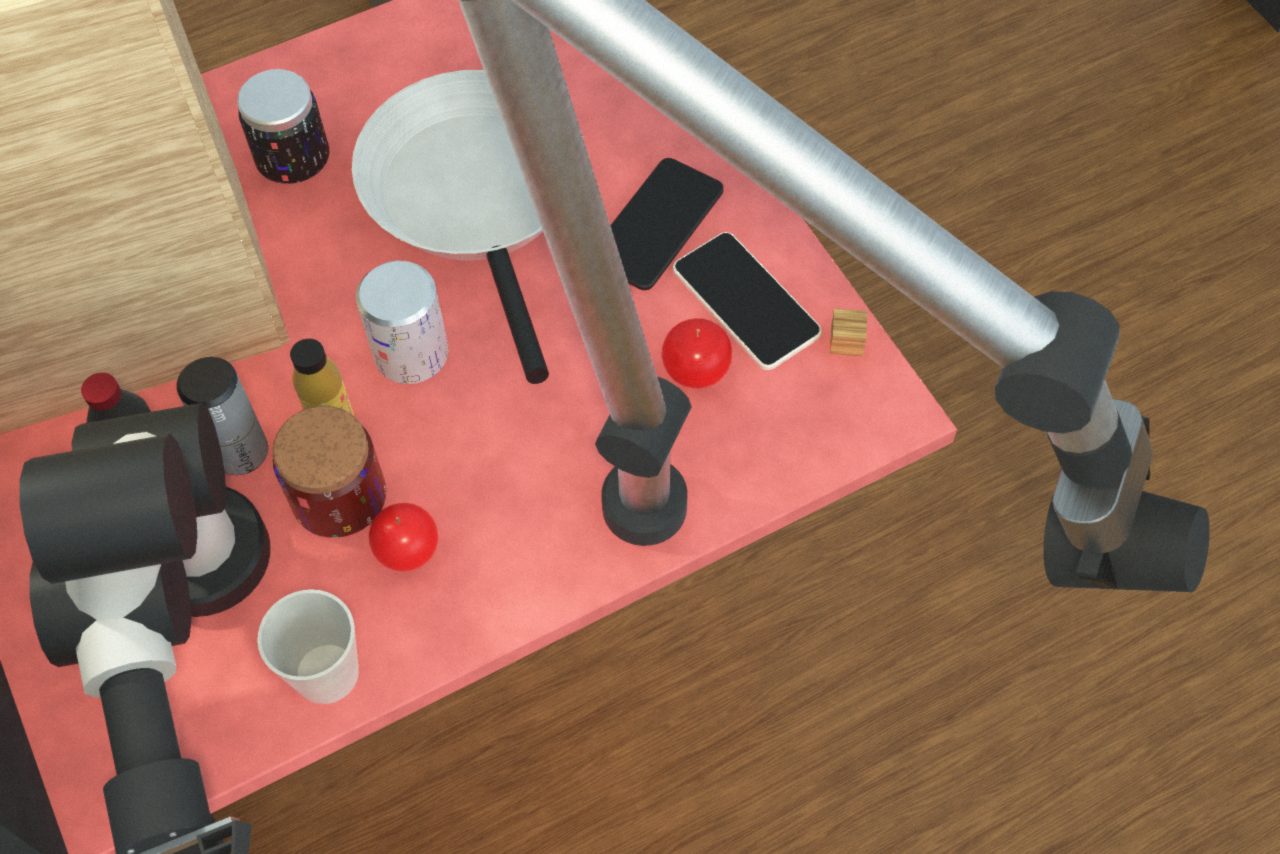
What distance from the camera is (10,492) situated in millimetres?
1447

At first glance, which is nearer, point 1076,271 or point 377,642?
point 377,642

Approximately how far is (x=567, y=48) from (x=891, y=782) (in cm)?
117.7

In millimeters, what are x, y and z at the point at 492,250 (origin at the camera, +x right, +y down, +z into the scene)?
(-146, -175, 1524)

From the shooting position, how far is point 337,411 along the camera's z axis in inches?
53.96

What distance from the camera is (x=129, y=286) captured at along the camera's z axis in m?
1.37

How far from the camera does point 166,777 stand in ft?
3.72

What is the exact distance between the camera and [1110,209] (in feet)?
9.07

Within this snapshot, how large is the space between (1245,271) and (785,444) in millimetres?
1564

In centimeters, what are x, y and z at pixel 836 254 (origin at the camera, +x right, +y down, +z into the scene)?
(34.7, -30.5, 272.1)

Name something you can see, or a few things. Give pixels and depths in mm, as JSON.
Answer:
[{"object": "block", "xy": [848, 332], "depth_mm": 1489}, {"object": "jar", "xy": [282, 126], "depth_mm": 1545}]

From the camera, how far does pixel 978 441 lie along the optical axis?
253.5 centimetres

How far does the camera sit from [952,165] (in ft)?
9.24

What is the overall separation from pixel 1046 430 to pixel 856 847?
138.6cm

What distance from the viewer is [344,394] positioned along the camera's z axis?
4.662ft

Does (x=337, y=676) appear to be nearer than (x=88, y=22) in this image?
No

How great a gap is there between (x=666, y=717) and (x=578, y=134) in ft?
4.75

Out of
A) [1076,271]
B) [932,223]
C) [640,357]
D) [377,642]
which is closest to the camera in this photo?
[932,223]
